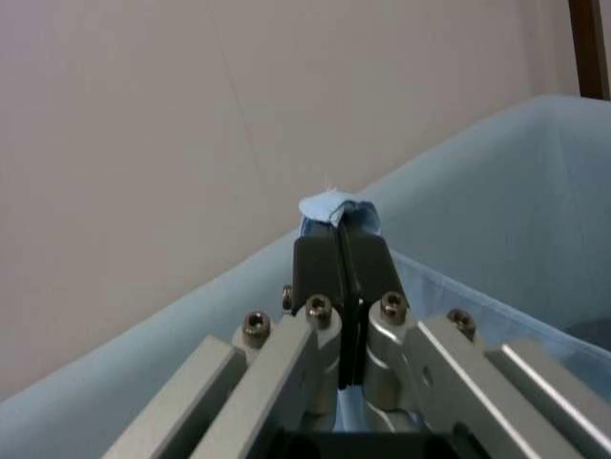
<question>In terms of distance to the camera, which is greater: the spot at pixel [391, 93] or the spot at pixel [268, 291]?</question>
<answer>The spot at pixel [391, 93]</answer>
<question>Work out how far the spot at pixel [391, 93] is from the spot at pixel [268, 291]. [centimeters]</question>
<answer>42.8 cm</answer>
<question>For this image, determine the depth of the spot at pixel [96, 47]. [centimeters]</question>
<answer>55.1 cm</answer>
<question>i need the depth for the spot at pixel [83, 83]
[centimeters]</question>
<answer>55.0 cm</answer>
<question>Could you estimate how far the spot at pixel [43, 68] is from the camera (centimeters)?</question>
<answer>53.5 cm</answer>
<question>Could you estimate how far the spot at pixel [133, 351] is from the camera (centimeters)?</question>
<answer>51.6 cm</answer>
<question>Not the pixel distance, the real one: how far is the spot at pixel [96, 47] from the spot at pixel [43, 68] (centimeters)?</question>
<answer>9.0 cm</answer>
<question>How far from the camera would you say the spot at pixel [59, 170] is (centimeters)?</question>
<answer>54.8 cm</answer>
